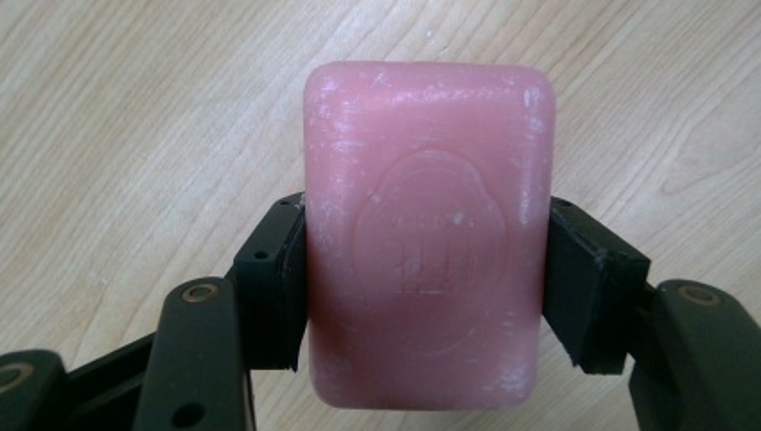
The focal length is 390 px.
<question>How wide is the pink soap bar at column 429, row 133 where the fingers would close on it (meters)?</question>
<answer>roughly 0.048 meters</answer>
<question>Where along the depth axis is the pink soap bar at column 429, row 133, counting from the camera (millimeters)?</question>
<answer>roughly 74 millimeters</answer>
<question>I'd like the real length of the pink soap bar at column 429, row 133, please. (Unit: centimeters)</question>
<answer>roughly 7.1 centimeters</answer>
